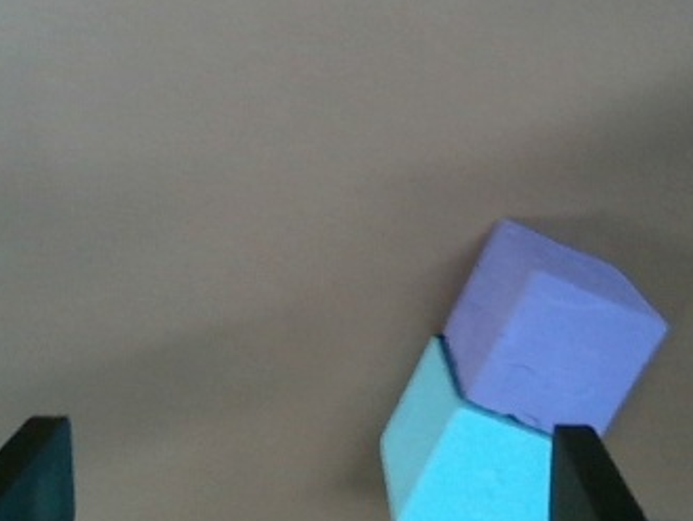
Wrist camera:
Operator: Is the purple block at (551, 337)'s width bigger than 20 cm?
A. Yes
B. No
Robot: B.
